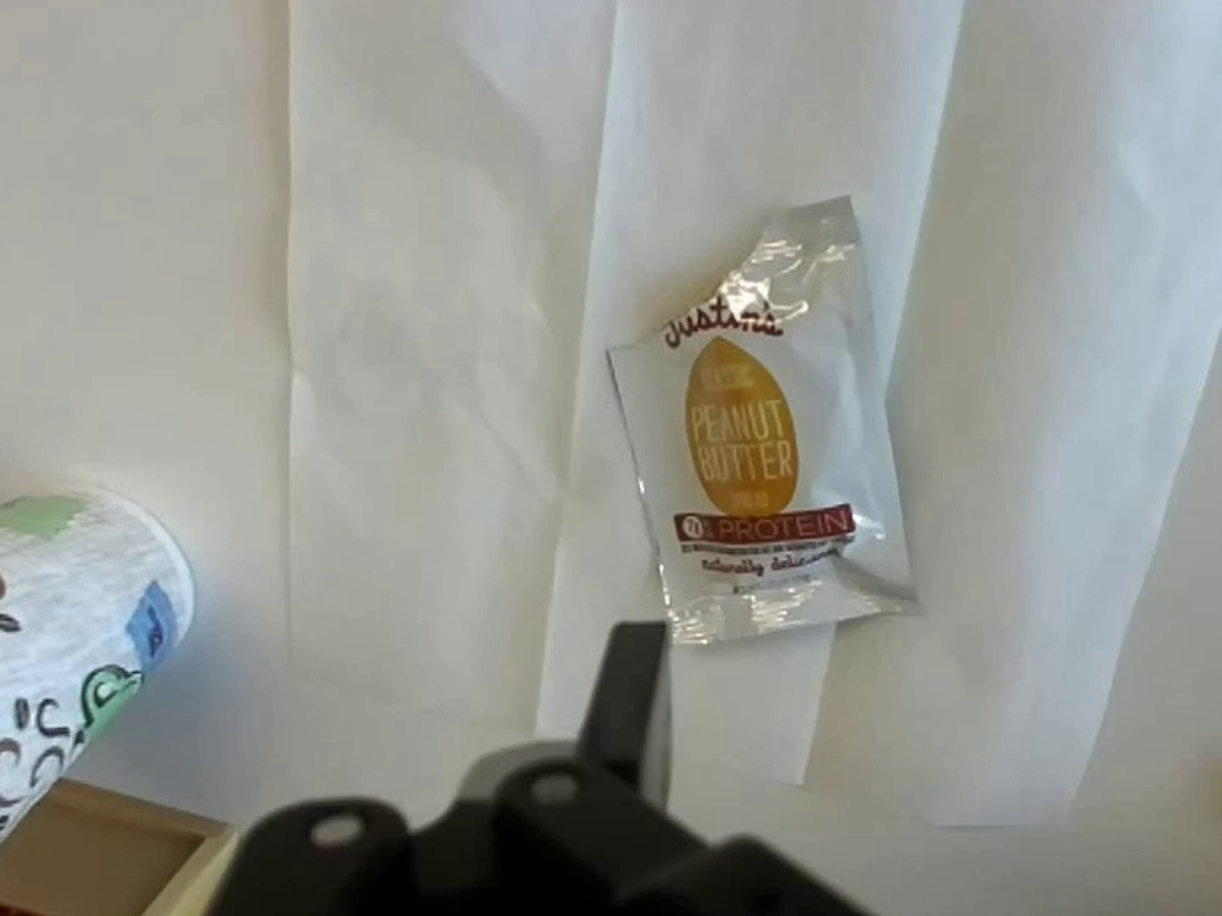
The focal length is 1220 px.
Q: If a spotlight crossed the photo starting at the right edge, would it light the napkin located at (1066, 320) after or before lighting the centre?
A) before
B) after
A: A)
Q: Suppose the image is cut down the middle and the two halves trade places. Would the part of the napkin located at (1066, 320) then sit in the left-hand half?
A) yes
B) no
A: A)
